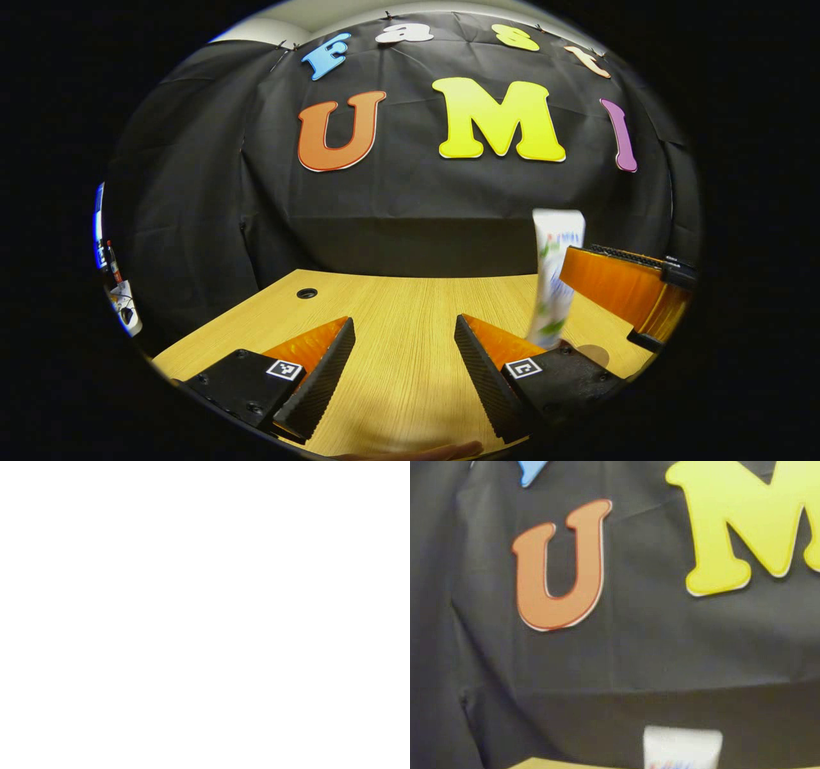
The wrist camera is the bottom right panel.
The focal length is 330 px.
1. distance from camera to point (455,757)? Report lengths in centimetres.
86.1 centimetres
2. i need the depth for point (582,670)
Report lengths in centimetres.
63.9 centimetres
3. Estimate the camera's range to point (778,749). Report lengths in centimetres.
42.7 centimetres
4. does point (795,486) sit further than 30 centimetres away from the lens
yes
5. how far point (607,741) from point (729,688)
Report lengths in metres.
0.282 metres
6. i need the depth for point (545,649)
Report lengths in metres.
0.718 metres
